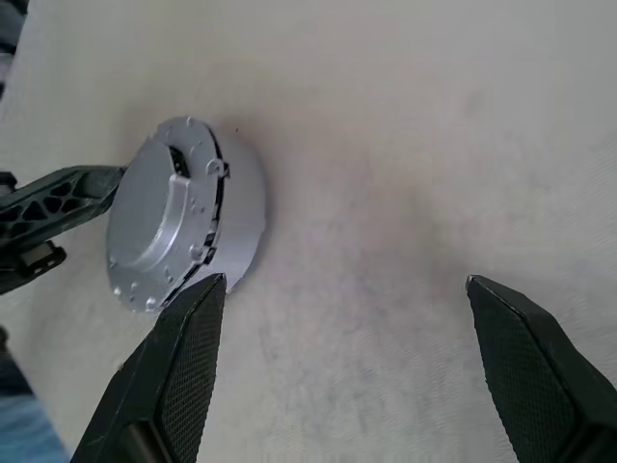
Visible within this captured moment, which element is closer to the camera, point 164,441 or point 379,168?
point 164,441

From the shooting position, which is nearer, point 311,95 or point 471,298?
point 471,298

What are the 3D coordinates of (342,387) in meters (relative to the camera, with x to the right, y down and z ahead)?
(0.014, 0.058, 0.141)

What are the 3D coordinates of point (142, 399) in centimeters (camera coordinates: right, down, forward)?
(-2.6, 2.8, 6.2)

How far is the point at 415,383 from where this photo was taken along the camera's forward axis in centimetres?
12.5

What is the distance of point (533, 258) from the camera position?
0.108 metres

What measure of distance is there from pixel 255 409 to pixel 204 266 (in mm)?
65

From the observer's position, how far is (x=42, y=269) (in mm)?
196

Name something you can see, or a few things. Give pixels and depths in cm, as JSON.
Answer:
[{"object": "lid", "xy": [158, 227], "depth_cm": 15.1}]

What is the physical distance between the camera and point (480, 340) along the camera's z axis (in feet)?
0.305

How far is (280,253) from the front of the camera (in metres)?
0.169

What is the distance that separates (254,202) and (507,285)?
10.2cm

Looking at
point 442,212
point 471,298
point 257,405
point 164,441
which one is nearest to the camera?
point 164,441

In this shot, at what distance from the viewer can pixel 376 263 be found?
0.141m

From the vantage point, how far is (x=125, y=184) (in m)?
0.177

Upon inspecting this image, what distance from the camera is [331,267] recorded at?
0.497ft

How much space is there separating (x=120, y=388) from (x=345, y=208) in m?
0.103

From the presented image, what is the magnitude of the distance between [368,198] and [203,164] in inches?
2.67
